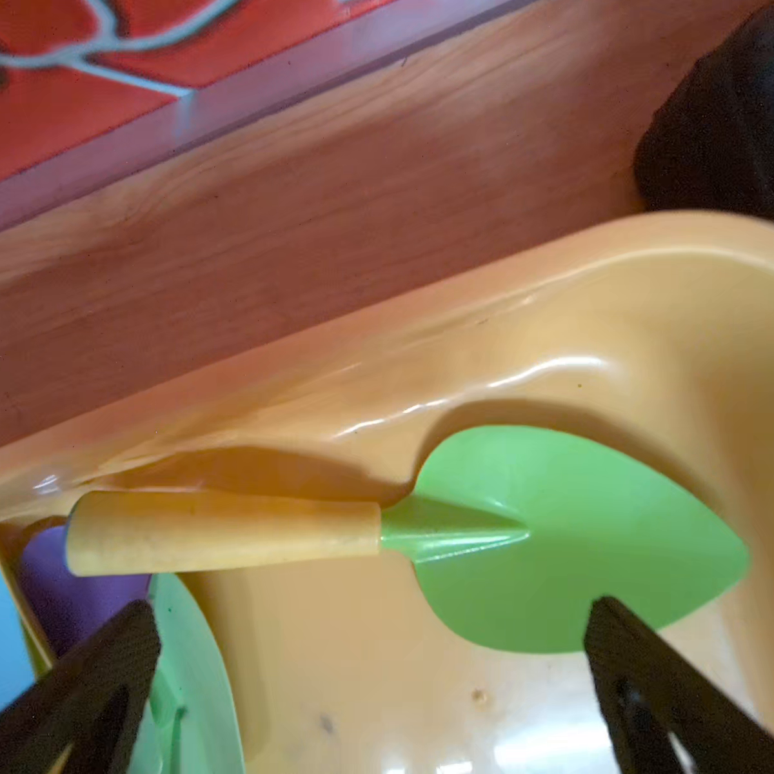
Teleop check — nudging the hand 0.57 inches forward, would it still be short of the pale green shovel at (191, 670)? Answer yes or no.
Yes.
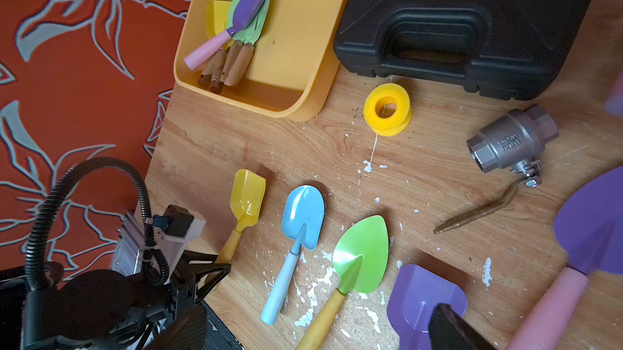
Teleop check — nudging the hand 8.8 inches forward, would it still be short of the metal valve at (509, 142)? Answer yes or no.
No.
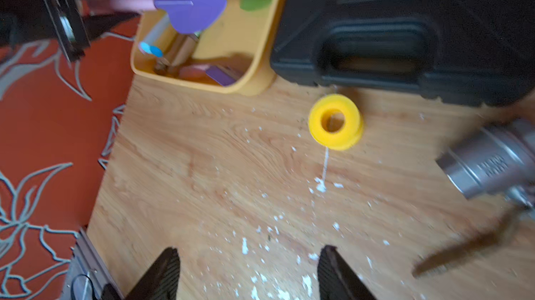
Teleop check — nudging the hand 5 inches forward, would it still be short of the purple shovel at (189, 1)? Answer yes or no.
Yes.
